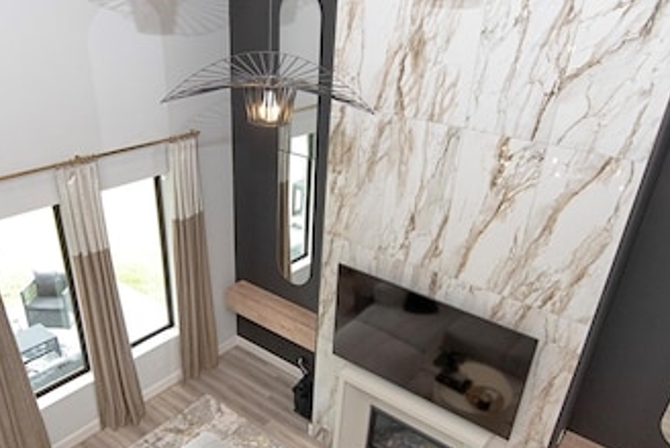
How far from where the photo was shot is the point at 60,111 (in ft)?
13.6

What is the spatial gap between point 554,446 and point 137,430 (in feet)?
12.2

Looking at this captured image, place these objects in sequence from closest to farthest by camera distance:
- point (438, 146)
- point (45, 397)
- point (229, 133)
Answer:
point (438, 146), point (45, 397), point (229, 133)

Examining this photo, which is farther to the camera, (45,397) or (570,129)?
(45,397)

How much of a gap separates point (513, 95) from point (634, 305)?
1737mm

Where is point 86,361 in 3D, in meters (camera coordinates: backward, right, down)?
(-4.98, -2.35, 1.29)

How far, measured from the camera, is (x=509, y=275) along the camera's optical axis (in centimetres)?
384

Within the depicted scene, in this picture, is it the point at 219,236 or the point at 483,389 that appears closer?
the point at 483,389

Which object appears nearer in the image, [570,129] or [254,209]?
[570,129]

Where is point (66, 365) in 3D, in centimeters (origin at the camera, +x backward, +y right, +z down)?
(-490, -251, 131)

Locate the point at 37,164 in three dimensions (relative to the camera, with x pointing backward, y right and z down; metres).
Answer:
(-4.08, -2.23, -0.43)

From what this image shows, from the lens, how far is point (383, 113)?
4.09m

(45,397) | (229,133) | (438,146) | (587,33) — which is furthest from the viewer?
(229,133)

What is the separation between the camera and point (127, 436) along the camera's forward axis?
16.7 feet

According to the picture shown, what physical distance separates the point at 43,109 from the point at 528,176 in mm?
3381

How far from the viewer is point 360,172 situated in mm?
4341

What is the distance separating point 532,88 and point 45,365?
4.46 meters

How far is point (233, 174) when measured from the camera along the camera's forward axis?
5.89 meters

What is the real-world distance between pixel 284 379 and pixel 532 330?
122 inches

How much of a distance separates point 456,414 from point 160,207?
3.27m

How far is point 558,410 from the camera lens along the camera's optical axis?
380 cm

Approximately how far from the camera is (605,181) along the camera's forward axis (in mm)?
3378

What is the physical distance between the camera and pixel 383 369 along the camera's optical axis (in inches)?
176
